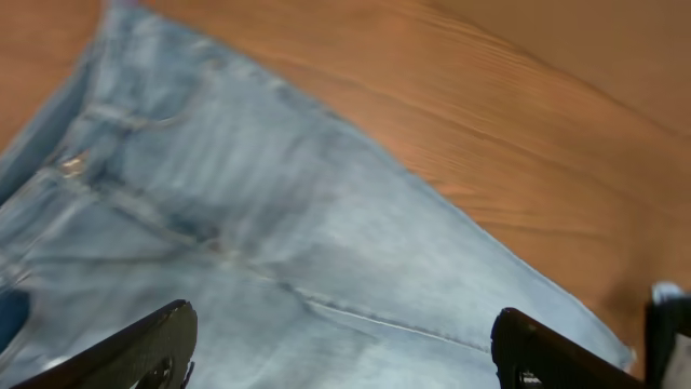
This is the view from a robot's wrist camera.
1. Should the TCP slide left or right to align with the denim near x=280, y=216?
left
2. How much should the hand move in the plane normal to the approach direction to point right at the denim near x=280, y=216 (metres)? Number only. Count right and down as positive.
[-0.08, 0.14]
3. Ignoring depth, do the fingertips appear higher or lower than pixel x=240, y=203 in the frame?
lower
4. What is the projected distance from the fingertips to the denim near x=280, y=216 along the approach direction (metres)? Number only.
0.29
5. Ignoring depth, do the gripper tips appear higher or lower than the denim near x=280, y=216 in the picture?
lower
